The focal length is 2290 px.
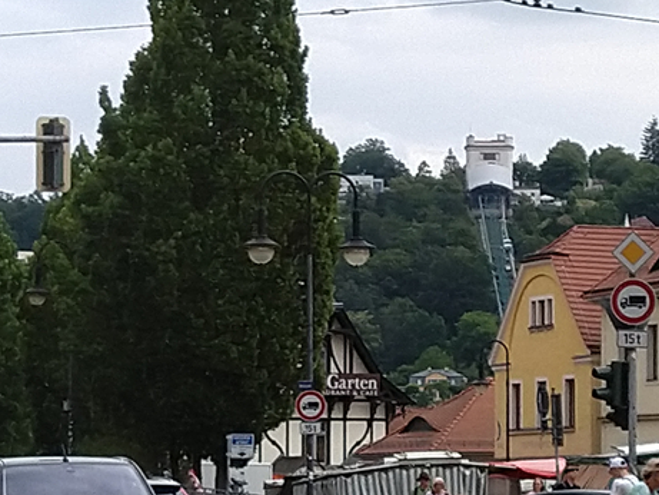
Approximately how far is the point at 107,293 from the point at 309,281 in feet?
57.9

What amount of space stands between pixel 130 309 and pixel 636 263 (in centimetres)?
3826

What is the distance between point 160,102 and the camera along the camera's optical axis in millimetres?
61912

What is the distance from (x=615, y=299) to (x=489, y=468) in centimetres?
2504

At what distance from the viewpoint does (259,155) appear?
6104 centimetres

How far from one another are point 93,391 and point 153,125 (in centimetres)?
733

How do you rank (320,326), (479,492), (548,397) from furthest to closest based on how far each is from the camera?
(548,397) → (320,326) → (479,492)

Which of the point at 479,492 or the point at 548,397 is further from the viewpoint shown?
the point at 548,397

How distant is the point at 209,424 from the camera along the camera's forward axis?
60.9 meters

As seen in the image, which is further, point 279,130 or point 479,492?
point 279,130

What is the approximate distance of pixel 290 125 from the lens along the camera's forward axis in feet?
203

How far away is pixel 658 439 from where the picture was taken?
2774 inches

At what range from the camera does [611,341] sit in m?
73.7

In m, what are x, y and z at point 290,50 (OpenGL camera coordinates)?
(-1.05, 5.34, -62.52)

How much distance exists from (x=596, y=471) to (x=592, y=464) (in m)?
1.54

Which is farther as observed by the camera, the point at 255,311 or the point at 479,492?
the point at 255,311

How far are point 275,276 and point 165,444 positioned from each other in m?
5.46

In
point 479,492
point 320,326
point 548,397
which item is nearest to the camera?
point 479,492

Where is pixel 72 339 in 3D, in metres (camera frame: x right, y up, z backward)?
(-7.08, -2.54, -63.47)

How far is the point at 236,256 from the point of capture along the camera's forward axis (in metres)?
60.2

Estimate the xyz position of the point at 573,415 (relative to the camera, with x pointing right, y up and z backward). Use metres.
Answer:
(8.26, -5.68, -77.22)

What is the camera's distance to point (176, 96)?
6158cm

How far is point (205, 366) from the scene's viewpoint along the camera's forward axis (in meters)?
60.3
